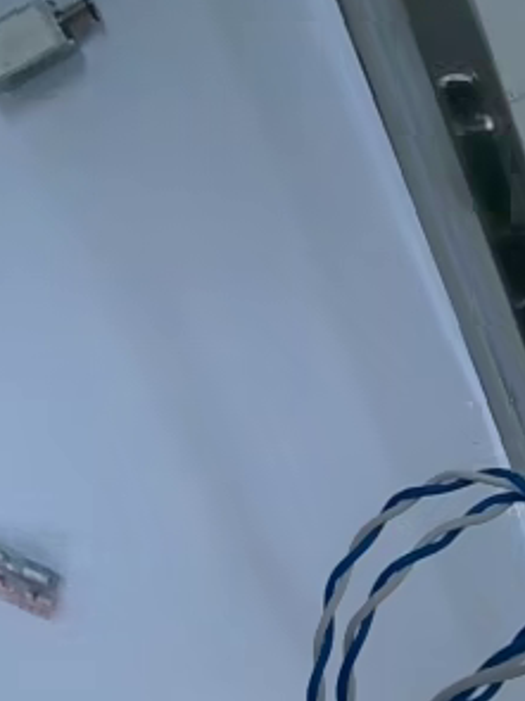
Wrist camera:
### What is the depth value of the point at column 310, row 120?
That's 205 mm.

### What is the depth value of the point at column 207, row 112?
That's 208 mm.

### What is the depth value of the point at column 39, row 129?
That's 214 mm.

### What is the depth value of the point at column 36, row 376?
That's 225 mm.

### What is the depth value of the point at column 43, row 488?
That's 230 mm.

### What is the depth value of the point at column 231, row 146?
That's 208 mm.

